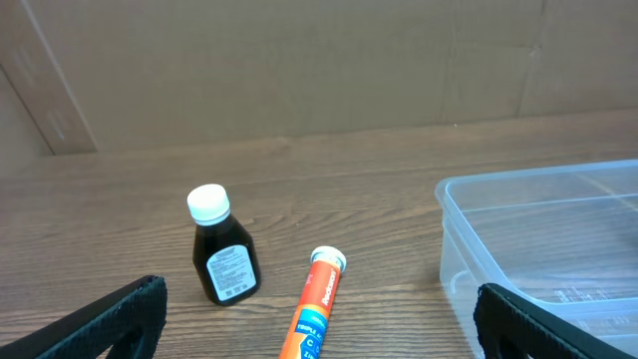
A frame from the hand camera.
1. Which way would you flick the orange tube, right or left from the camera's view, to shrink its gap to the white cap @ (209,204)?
Left
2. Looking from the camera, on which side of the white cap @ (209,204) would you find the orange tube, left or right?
Right
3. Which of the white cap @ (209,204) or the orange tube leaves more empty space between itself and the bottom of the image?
The white cap
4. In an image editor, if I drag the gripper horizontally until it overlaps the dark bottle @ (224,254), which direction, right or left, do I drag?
Left
